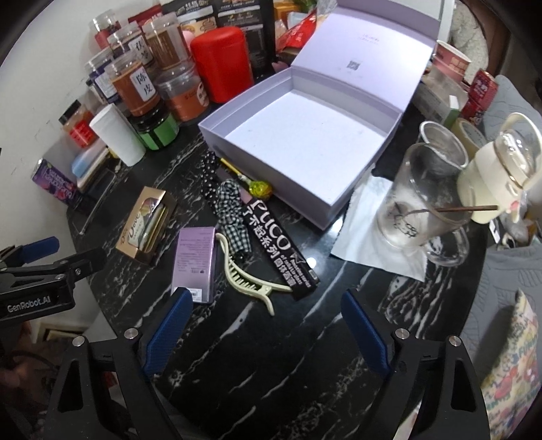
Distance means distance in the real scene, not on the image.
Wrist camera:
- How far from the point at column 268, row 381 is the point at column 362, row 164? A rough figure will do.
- 12 in
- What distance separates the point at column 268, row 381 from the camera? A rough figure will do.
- 7 in
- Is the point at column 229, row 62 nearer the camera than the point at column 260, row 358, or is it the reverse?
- The point at column 260, row 358
